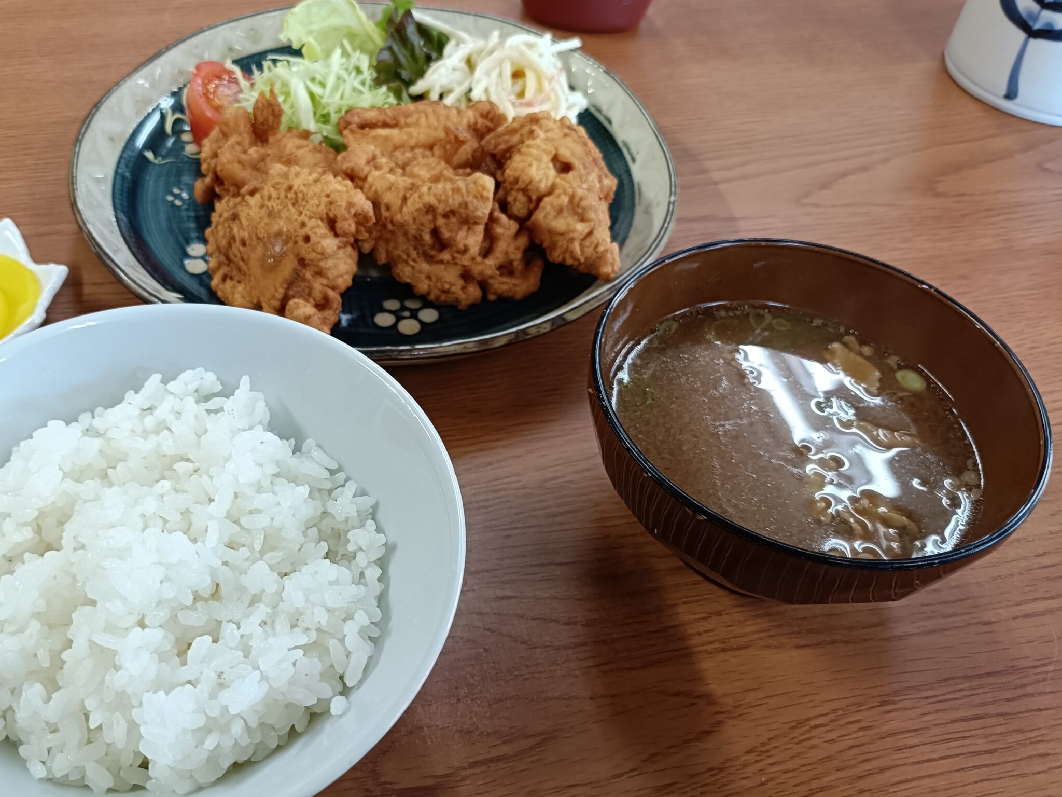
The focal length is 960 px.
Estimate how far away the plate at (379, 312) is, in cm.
38.7
